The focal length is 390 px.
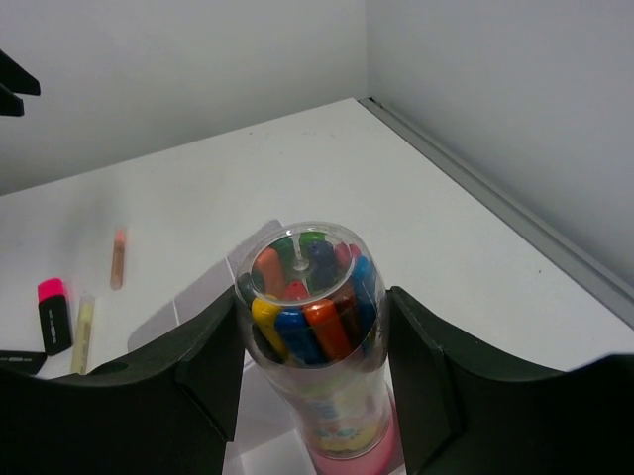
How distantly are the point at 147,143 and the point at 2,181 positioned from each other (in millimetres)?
264

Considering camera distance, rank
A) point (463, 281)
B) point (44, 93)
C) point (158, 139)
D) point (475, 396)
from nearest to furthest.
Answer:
1. point (475, 396)
2. point (463, 281)
3. point (44, 93)
4. point (158, 139)

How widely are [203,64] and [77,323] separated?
52.1 centimetres

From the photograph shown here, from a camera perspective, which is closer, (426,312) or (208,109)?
(426,312)

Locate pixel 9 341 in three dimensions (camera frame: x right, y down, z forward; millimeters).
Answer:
(-333, 105, 407)

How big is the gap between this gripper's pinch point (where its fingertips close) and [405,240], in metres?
0.327

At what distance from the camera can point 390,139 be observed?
637 mm

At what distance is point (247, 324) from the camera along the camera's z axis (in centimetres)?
11.7

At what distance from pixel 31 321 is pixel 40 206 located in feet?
0.825

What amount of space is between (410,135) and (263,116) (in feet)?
1.082

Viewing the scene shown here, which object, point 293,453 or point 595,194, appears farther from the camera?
point 595,194

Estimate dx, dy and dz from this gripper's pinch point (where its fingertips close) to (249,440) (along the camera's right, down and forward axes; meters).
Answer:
(-0.054, 0.130, 0.146)

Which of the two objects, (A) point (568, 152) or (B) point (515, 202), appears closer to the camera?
(A) point (568, 152)

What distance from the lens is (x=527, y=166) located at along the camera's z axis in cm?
49.7

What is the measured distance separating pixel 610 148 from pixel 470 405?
1.428 ft

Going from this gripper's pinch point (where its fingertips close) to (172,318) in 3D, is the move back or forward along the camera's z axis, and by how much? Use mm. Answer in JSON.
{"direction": "forward", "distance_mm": 168}

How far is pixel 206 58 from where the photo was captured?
2.345 ft

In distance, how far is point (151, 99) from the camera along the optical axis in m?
0.721

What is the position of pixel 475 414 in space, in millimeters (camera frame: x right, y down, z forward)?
(25, 29, 65)

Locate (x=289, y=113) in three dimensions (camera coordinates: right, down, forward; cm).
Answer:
(-7.4, -27.8, 83.8)

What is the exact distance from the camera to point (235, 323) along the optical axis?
0.122m

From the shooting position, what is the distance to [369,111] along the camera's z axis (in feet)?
2.380

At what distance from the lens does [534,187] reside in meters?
0.496

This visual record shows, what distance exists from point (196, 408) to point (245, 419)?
208 mm

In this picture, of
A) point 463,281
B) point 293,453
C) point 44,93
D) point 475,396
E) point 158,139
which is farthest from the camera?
point 158,139

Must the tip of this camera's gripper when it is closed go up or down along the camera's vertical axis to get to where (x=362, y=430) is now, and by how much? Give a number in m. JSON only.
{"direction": "down", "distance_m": 0.052}

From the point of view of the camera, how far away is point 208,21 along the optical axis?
0.680 m
